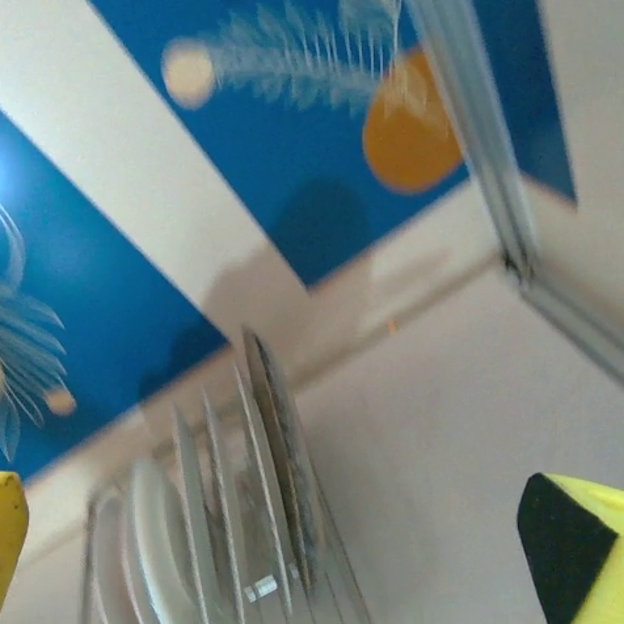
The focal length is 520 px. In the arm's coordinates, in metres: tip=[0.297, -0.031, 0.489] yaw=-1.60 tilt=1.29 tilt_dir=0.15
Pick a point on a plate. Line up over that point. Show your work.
Plate: at (277, 407)
Spot straight below the gripper: below the image
Offset right in the image ≈ -0.144 m
Offset up in the image ≈ 0.215 m
Image right, in the arm's axes = (cos(yaw), sin(yaw)) = (cos(-1.60), sin(-1.60)) = (-0.029, -1.000)
Image up, in the arm's axes = (-sin(yaw), cos(yaw)) = (1.000, -0.029)
Move = offset right × image right + offset up × image up = -0.144 × (-0.029, -1.000) + 0.215 × (1.000, -0.029) = (0.219, 0.138) m
New position = tip + move = (0.297, -0.031) + (0.219, 0.138) = (0.516, 0.107) m
Distance to move = √(0.219² + 0.138²) = 0.259 m
Lined up to begin with (within 0.02 m)? 0.259 ≥ 0.02, so no
